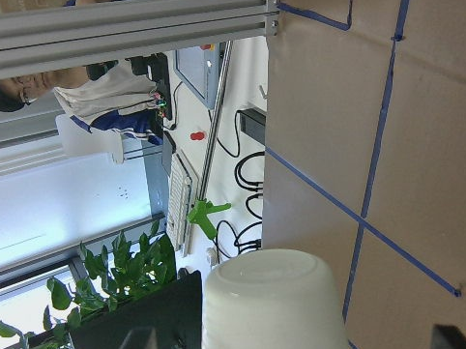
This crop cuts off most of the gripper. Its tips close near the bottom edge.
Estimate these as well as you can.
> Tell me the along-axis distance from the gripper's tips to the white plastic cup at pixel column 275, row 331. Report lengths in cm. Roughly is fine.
around 1 centimetre
